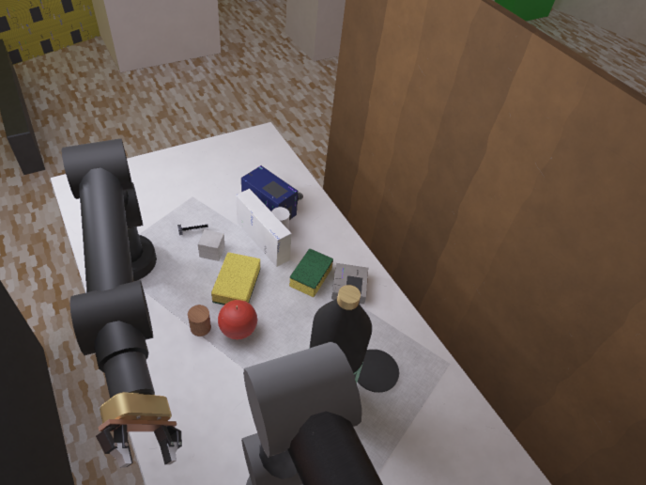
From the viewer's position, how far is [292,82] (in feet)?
9.323

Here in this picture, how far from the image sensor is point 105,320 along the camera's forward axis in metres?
0.664

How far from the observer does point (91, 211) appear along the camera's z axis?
0.756 m

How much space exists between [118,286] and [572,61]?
0.767 m

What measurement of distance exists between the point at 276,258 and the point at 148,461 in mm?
456

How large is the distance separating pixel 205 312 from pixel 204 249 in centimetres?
17.4

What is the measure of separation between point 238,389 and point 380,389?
0.259 m

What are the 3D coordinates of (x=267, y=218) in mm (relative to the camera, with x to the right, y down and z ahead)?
(-118, -51, 1081)

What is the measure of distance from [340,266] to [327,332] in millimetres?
380

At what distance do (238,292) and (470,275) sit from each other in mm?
556

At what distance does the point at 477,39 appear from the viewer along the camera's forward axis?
0.978m

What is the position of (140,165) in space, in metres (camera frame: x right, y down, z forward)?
(-0.463, -0.194, 1.287)

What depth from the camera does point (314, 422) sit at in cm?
42.2

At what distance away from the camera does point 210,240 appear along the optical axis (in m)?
1.086

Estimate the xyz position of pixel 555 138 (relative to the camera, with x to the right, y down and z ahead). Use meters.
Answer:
(0.397, -0.178, 0.896)

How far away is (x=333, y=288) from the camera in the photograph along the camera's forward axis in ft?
3.456

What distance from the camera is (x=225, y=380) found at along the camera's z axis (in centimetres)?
92.7

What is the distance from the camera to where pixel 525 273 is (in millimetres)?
1060
